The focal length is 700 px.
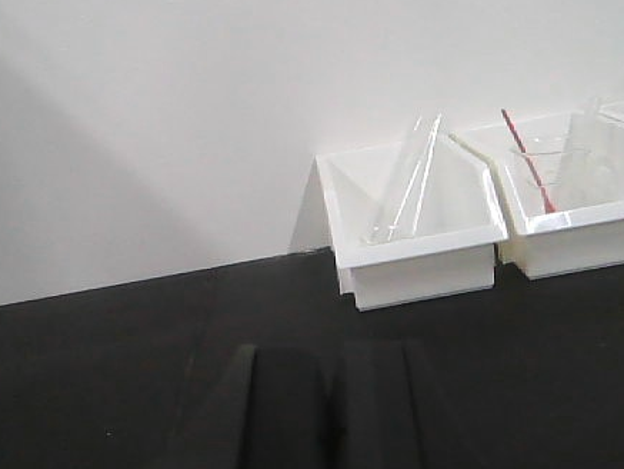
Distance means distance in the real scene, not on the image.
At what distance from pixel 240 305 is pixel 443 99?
335 millimetres

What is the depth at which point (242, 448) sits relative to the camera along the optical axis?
0.284ft

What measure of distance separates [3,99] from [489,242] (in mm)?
550

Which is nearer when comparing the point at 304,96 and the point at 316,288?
the point at 316,288

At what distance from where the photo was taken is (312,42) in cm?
78.9

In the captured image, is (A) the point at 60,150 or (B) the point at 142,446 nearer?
(B) the point at 142,446

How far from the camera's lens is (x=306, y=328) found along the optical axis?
649mm

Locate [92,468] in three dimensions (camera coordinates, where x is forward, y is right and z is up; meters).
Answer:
(0.494, -0.150, -0.159)

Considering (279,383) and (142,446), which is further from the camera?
(142,446)

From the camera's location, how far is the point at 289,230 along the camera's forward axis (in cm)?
85.3

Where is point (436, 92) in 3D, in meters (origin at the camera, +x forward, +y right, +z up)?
(0.814, 0.145, 0.166)

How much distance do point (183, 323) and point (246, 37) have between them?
32.2 cm

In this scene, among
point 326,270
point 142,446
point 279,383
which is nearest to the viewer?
point 279,383

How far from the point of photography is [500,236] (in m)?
0.620

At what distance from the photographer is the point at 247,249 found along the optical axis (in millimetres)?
856

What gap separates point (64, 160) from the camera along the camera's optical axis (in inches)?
32.09

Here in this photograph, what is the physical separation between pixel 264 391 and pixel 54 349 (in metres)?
0.654

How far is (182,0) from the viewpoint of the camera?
77.0 centimetres

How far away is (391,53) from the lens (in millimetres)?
797

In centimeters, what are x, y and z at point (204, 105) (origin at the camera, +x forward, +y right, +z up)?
(80.4, -12.2, 14.8)

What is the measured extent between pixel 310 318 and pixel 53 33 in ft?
1.388

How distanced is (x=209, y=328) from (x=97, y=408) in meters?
0.141

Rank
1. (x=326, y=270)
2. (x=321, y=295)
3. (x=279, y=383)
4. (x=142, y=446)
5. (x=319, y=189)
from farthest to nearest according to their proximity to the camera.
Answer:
(x=319, y=189) > (x=326, y=270) > (x=321, y=295) > (x=142, y=446) > (x=279, y=383)
